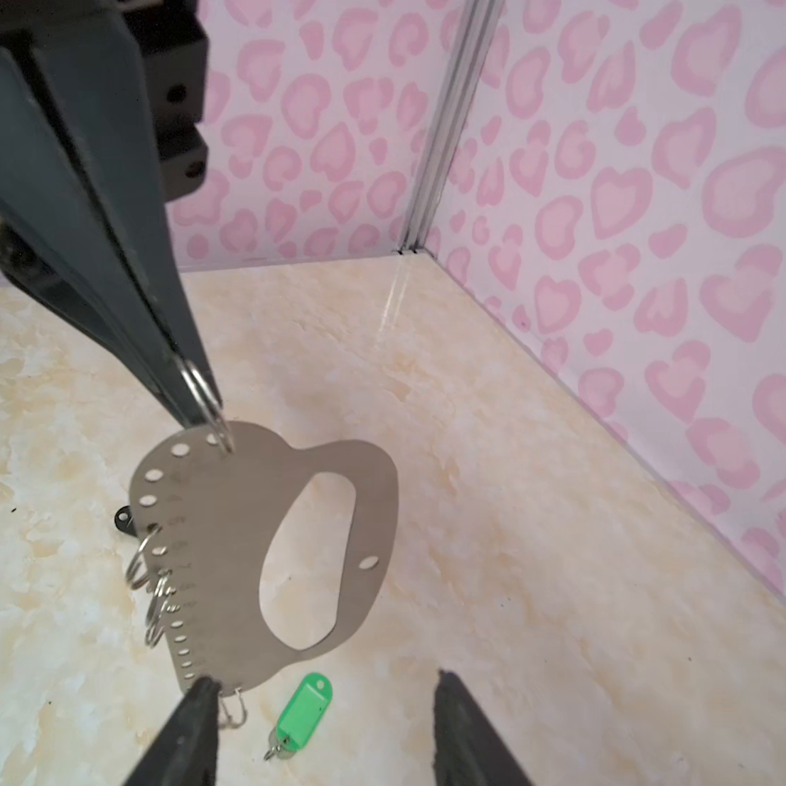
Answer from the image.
Tell me the along-axis distance from the gripper's tips to the green-tagged key. Answer in inches. Round it. Tell me briefly.
5 inches forward.

What planar nudge makes the fingers point straight at the green-tagged key (inches)? Round it. Answer in a sentence.
Slide 0 inches to the left and 8 inches down.

